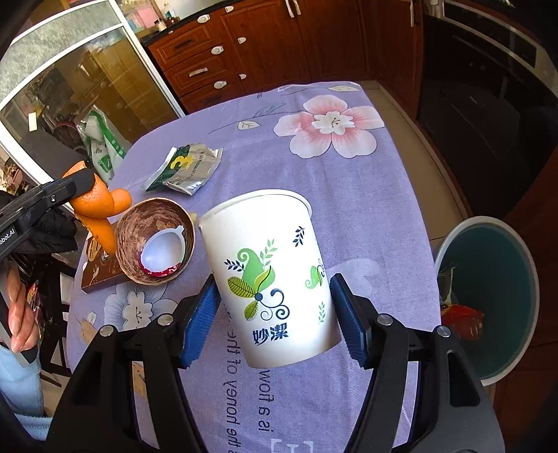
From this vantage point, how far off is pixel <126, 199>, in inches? 6.1 inches
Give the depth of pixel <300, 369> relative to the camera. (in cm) 14.8 centimeters
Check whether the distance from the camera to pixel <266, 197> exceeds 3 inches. Yes
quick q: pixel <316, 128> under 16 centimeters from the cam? No
